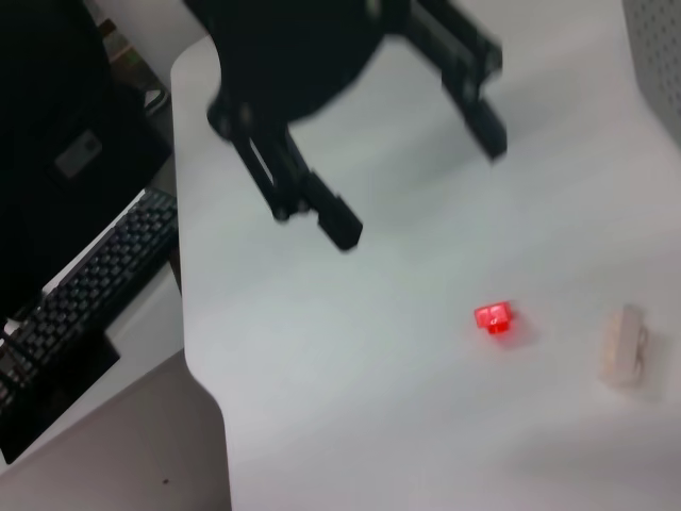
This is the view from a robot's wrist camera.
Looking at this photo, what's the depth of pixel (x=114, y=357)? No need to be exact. about 74 cm
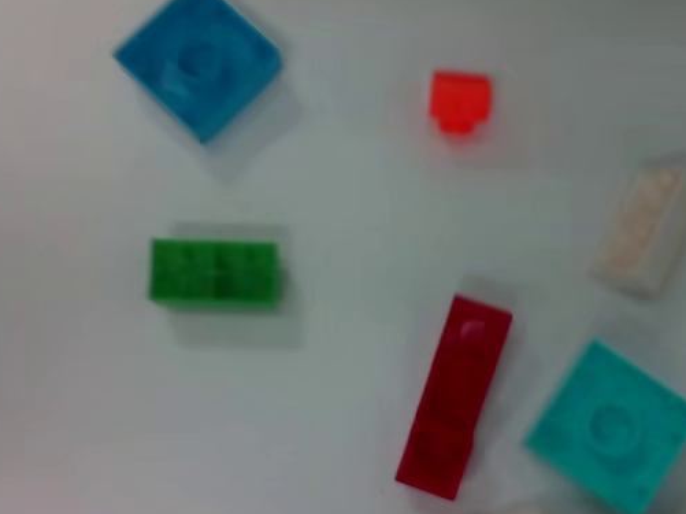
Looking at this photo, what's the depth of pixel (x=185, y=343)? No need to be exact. about 22 cm
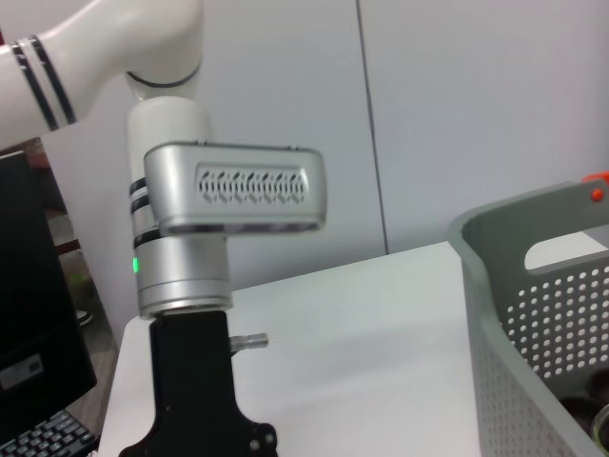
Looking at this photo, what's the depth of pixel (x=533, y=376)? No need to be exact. about 29 cm
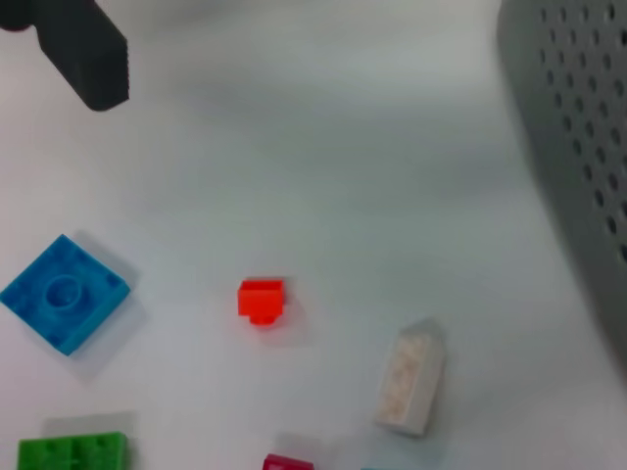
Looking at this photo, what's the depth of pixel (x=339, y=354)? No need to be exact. about 21 cm
